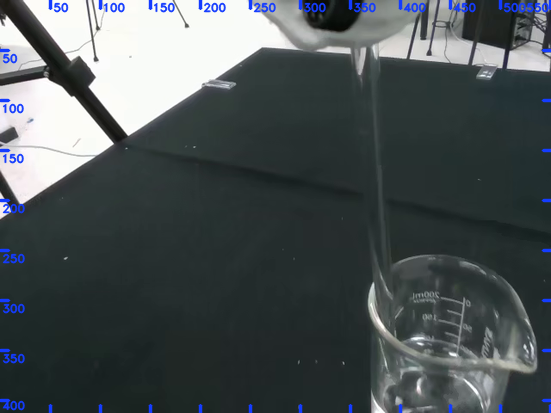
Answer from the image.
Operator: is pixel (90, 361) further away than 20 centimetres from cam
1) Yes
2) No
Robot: 1)
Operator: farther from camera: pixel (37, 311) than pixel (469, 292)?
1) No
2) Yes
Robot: 2)
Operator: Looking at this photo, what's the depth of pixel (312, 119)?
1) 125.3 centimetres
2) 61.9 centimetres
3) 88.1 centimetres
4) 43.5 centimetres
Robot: 2)
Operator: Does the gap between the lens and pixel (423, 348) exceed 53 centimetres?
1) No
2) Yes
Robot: 1)
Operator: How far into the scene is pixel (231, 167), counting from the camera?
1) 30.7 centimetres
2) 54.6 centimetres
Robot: 2)
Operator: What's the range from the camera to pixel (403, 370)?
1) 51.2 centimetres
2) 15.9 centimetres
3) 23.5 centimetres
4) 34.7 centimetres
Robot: 3)
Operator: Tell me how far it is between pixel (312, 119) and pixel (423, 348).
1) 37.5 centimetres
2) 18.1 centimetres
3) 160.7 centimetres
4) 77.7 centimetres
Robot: 1)
